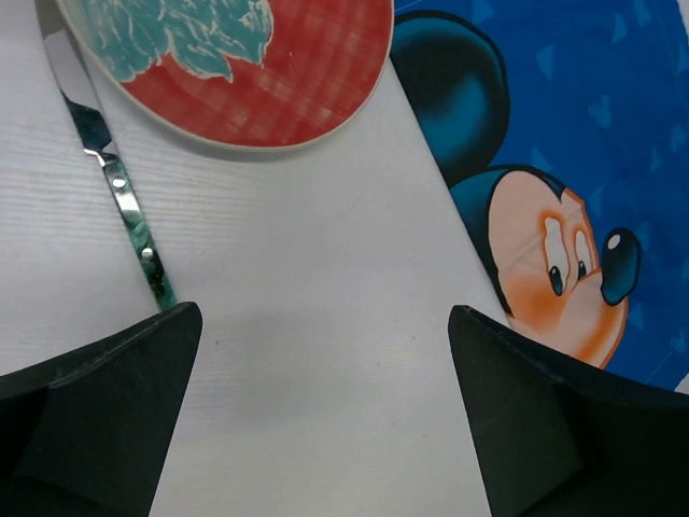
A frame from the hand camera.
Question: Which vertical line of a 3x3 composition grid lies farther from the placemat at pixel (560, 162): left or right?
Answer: left

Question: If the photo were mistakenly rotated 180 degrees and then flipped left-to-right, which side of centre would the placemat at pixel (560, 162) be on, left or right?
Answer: right

